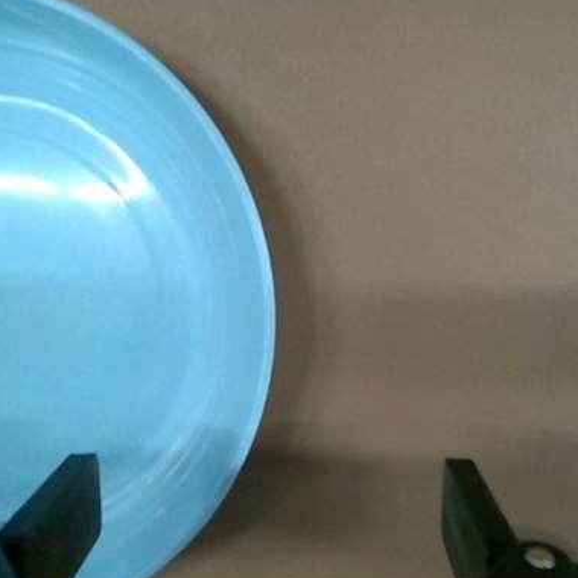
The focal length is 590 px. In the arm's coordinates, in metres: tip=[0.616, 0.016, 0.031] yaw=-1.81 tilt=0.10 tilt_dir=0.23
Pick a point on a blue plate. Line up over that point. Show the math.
Blue plate: at (49, 269)
Where the gripper would land: (287, 432)
Gap right in the image ≈ -0.077 m
Gap up in the image ≈ 0.056 m
Image right, in the arm's axes = (cos(yaw), sin(yaw)) = (cos(-1.81), sin(-1.81)) = (-0.237, -0.972)
Image up, in the arm's axes = (-sin(yaw), cos(yaw)) = (0.972, -0.237)
Move = gap right · image right + gap up · image up = -0.077 · (-0.237, -0.972) + 0.056 · (0.972, -0.237) = (0.073, 0.062) m
New position = tip + move = (0.616, 0.016) + (0.073, 0.062) = (0.689, 0.078) m
Length of the move = √(0.073² + 0.062²) = 0.096 m
Lined up already (within 0.02 m)? 0.096 ≥ 0.02, so no
